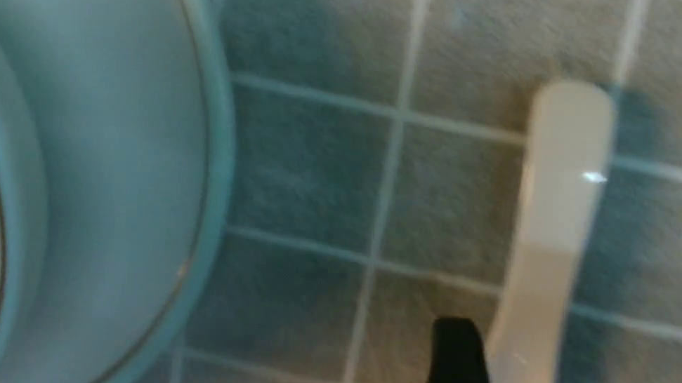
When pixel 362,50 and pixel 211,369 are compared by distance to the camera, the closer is pixel 362,50.
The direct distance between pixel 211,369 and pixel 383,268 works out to 5.9 cm.
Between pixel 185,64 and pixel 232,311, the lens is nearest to pixel 185,64.
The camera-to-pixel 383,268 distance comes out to 16.9 cm.
